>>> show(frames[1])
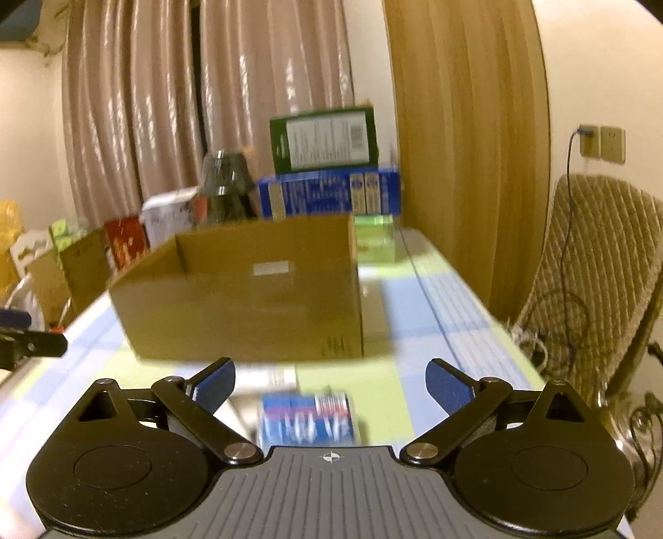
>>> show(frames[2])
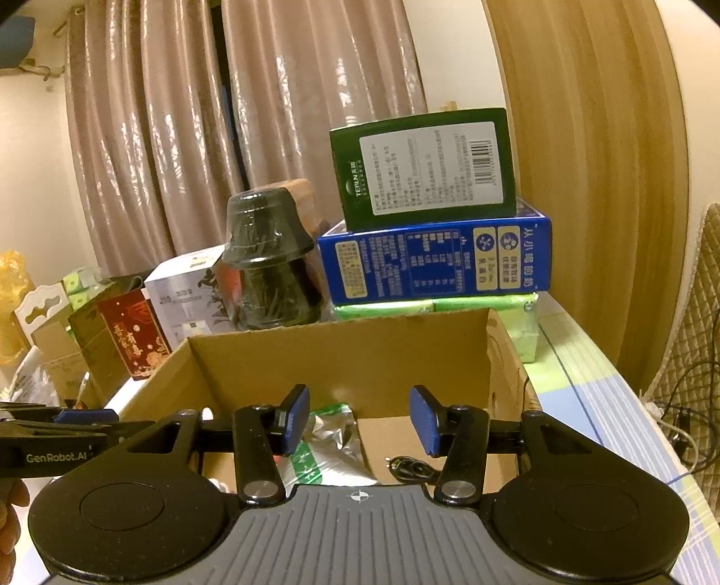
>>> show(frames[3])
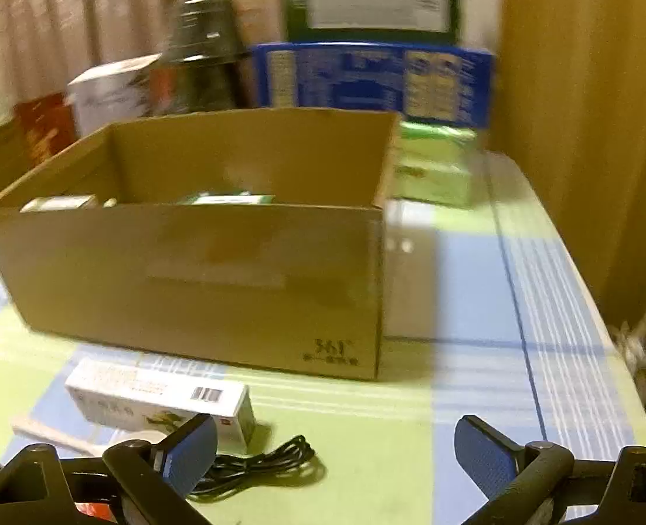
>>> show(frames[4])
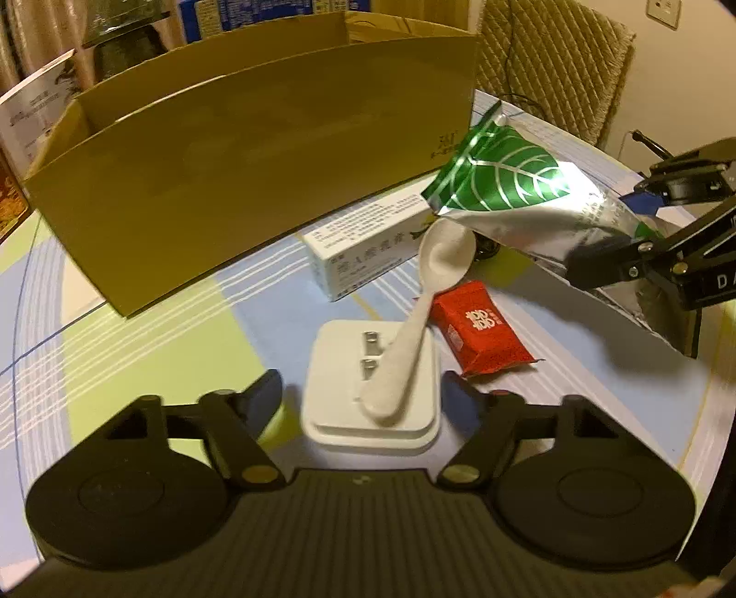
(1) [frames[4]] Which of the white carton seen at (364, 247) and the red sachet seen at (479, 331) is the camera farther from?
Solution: the white carton
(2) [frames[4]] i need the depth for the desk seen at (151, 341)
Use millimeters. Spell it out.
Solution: one hundred ninety-eight millimetres
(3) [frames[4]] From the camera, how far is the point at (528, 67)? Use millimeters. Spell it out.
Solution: six hundred sixty-six millimetres
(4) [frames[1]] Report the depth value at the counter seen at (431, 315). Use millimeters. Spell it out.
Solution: four hundred forty-four millimetres
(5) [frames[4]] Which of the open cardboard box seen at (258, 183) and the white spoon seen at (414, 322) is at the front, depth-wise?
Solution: the white spoon
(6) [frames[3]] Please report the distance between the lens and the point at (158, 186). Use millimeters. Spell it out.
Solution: four hundred eighty-seven millimetres
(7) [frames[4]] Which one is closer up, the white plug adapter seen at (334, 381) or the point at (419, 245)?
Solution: the white plug adapter seen at (334, 381)
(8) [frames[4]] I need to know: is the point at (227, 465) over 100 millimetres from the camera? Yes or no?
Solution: no
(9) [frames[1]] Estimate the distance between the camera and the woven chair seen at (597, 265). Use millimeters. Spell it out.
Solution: five hundred thirty-nine millimetres
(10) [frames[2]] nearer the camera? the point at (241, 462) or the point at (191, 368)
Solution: the point at (241, 462)
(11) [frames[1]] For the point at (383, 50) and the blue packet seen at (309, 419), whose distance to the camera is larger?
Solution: the point at (383, 50)
